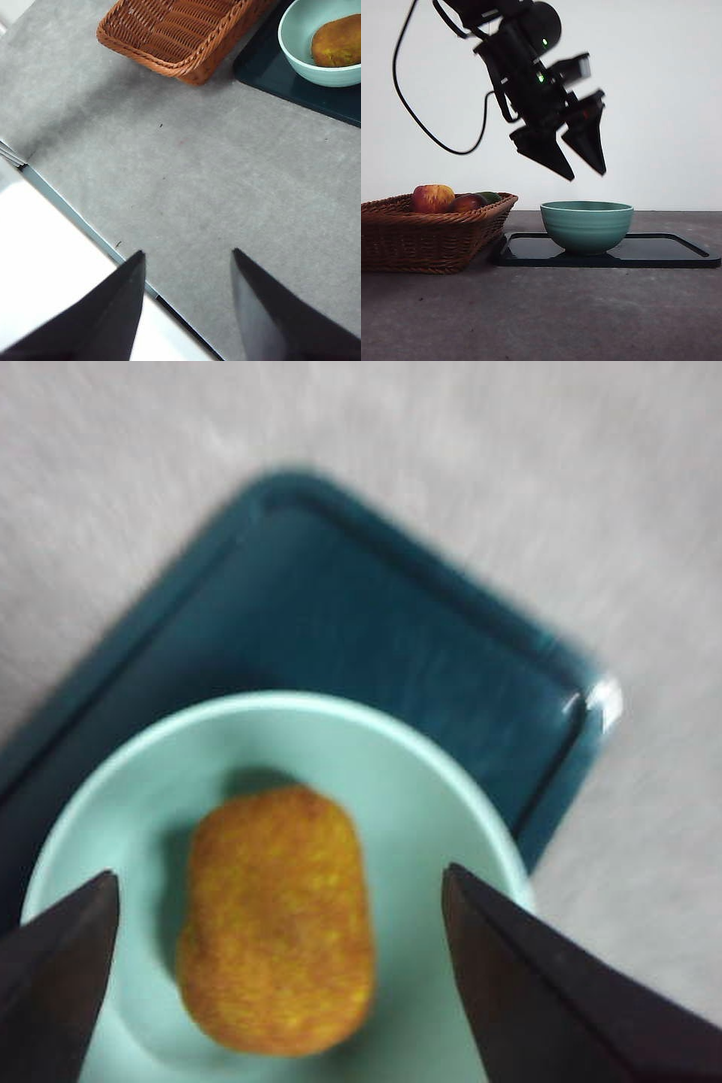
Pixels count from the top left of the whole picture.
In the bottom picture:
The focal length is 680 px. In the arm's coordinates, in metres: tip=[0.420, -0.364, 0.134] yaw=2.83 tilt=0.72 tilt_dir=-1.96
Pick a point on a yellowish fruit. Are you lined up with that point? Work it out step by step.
Yellowish fruit: at (276, 920)
Where the gripper would land if it went straight down: (273, 914)
Gap right in the image ≈ 0.001 m
Gap up in the image ≈ -0.002 m
Image right, in the arm's axes = (cos(yaw), sin(yaw)) = (cos(2.83), sin(2.83)) = (-0.952, 0.307)
Image up, in the arm's axes = (-sin(yaw), cos(yaw)) = (-0.307, -0.952)
Move = gap right * image right + gap up * image up = 0.001 * (-0.952, 0.307) + (-0.002) * (-0.307, -0.952) = (0.000, 0.002) m
Target = tip + move = (0.420, -0.364) + (0.000, 0.002) = (0.420, -0.362) m
Distance to move = sqrt(0.000^2 + 0.002^2) = 0.002 m
Lined up (within 0.02 m)? 0.002 < 0.02, so yes
